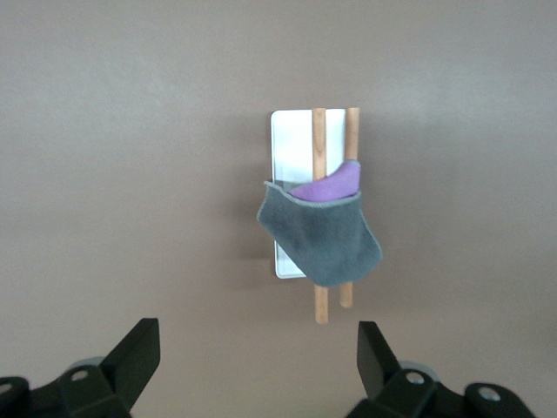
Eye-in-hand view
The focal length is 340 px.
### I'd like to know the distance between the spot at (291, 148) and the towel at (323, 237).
approximately 15.8 cm

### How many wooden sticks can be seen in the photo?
There are two wooden sticks.

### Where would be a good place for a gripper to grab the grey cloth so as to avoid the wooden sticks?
By its lower right corner

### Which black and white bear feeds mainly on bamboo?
The giant panda feeds mainly on bamboo.

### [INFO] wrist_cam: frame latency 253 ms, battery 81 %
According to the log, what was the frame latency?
The frame latency was 253 ms.

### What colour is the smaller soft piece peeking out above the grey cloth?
Purple

